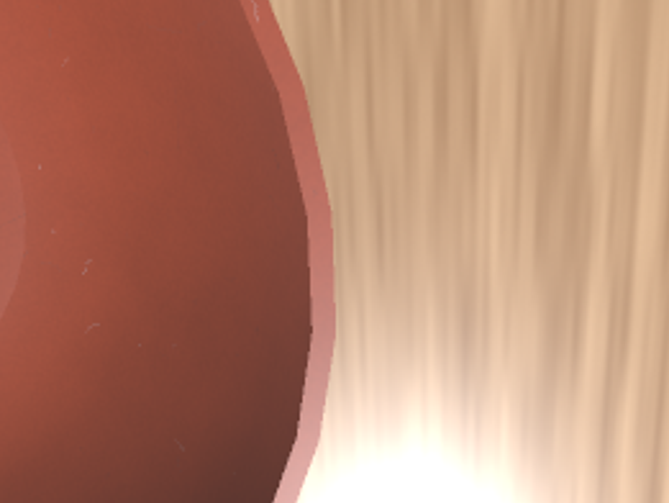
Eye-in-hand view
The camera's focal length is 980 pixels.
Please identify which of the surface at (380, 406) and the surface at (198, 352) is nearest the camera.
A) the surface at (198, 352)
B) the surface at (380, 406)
A)
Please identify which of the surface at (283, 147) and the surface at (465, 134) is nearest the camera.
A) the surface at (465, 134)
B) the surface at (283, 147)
B)
